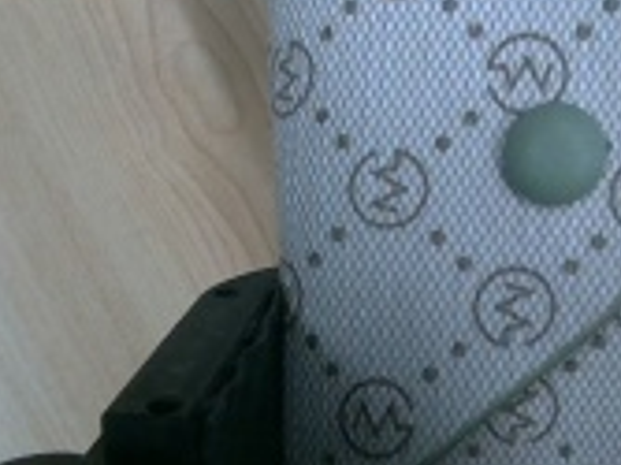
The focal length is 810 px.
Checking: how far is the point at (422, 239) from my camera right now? 8.3 centimeters
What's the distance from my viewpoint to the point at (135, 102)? 21.9 centimeters
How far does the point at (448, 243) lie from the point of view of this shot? 8.3 centimeters
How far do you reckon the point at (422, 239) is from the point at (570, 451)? 2.8 centimeters
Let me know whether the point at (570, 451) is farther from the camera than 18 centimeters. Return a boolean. False
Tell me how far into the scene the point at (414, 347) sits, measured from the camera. 8.4 centimeters
